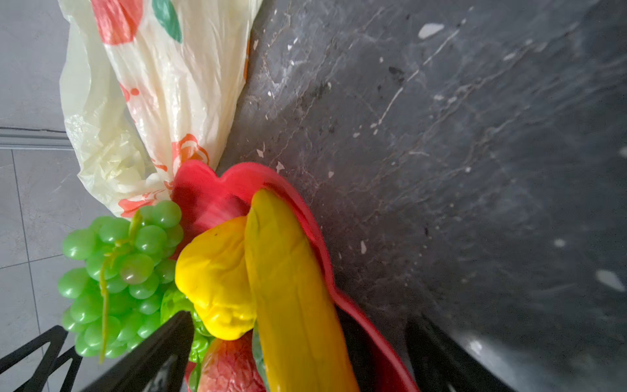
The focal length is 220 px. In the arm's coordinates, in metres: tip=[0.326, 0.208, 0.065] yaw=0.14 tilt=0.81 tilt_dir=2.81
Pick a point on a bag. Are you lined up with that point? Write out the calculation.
Bag: at (157, 59)
Where the gripper would land if lowered straight down: (357, 276)
Offset right in the picture ≈ -0.124 m
Offset up in the picture ≈ 0.132 m
Picture right, in the arm's axes = (cos(yaw), sin(yaw)) = (cos(0.14), sin(0.14)) = (0.990, 0.140)
Picture up, in the arm's axes = (-sin(yaw), cos(yaw)) = (-0.140, 0.990)
Move = offset right × picture right + offset up × picture up = -0.124 × (0.990, 0.140) + 0.132 × (-0.140, 0.990) = (-0.141, 0.113) m
Target = tip + move = (0.326, 0.208) + (-0.141, 0.113) = (0.185, 0.321) m
Length of the move = √((-0.141)² + 0.113²) = 0.181 m
Lined up (within 0.02 m)? 0.181 ≥ 0.02, so no
